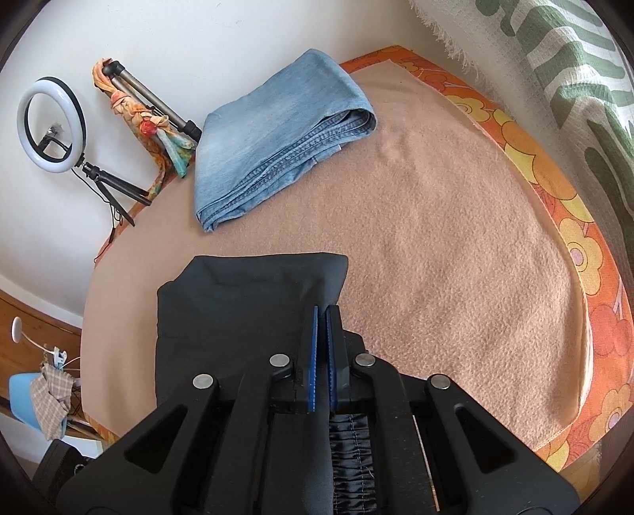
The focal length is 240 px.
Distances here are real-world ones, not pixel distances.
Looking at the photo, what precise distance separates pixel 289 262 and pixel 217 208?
0.131 meters

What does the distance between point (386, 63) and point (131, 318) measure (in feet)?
2.062

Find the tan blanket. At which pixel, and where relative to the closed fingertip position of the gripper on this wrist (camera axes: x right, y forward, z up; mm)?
[436, 246], offset (90, 43, 40)

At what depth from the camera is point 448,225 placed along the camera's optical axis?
0.174m

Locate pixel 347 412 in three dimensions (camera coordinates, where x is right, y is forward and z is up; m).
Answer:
(0.009, 0.064, -0.051)

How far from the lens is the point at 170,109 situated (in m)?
0.360

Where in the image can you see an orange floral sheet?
(555, 206)

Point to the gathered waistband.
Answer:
[351, 468]

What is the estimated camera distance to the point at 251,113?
330mm

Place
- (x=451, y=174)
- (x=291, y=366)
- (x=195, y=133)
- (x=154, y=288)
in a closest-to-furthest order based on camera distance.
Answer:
1. (x=291, y=366)
2. (x=451, y=174)
3. (x=154, y=288)
4. (x=195, y=133)

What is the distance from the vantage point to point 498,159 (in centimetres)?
17.2

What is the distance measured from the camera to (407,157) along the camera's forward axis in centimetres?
21.7

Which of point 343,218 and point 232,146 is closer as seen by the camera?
point 343,218

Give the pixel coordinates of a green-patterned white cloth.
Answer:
(575, 71)

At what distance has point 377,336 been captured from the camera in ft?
0.536

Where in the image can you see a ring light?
(52,125)

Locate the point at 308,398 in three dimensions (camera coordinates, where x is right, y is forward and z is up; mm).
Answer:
(-3, 64, -45)

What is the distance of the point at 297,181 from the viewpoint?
0.876 feet

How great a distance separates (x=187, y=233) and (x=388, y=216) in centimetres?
29.0

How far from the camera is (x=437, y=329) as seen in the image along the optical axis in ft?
0.480

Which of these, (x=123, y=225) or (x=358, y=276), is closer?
(x=358, y=276)

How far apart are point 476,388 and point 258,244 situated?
0.778 feet
